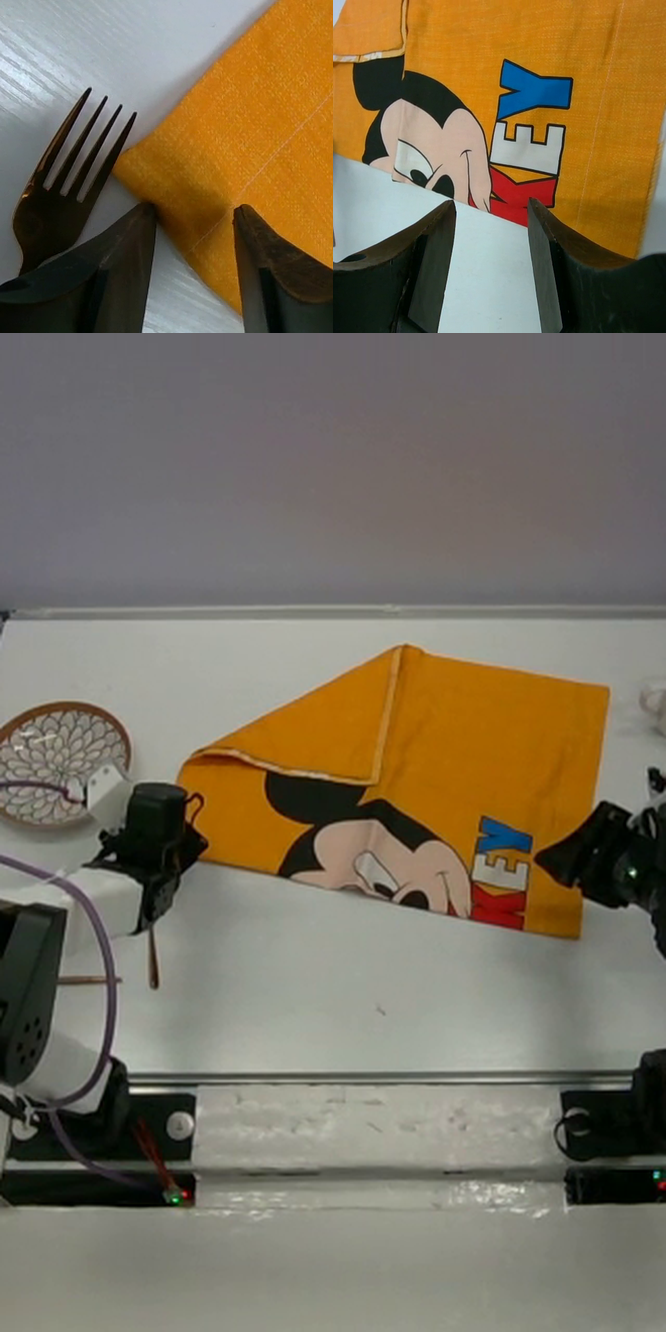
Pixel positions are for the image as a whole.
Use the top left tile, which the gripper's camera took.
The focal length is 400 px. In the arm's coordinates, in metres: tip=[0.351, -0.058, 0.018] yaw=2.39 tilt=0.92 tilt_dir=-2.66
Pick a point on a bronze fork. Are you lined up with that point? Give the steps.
Bronze fork: pixel (57, 194)
Where the gripper would land if lowered vertically: (187, 210)
Offset right in the image ≈ -0.048 m
Offset up in the image ≈ 0.009 m
Image right, in the arm's axes = (cos(yaw), sin(yaw)) = (cos(2.39), sin(2.39)) = (-0.731, 0.683)
Image up, in the arm's axes = (-sin(yaw), cos(yaw)) = (-0.683, -0.731)
Move = offset right * image right + offset up * image up = -0.048 * (-0.731, 0.683) + 0.009 * (-0.683, -0.731) = (0.029, -0.039) m
Target = tip + move = (0.351, -0.058) + (0.029, -0.039) = (0.380, -0.097) m
Distance to move = sqrt(0.029^2 + (-0.039)^2) = 0.049 m
Lined up (within 0.02 m)? 0.049 >= 0.02, so no
